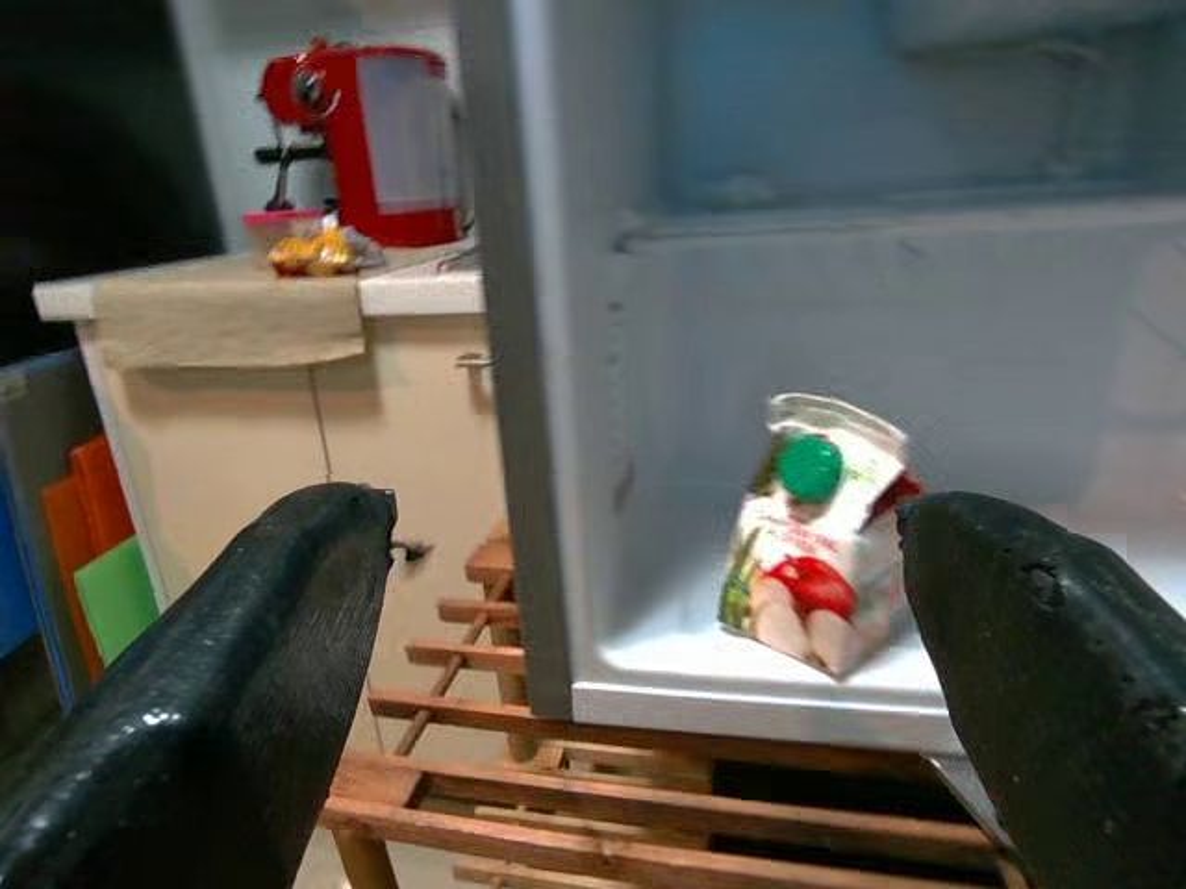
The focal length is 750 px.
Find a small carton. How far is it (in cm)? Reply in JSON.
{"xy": [812, 582], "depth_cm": 32.5}
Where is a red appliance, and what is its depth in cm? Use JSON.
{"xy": [380, 106], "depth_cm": 103.0}
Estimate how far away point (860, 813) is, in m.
0.312
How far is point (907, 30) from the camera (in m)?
0.475
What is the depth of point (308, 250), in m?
0.798
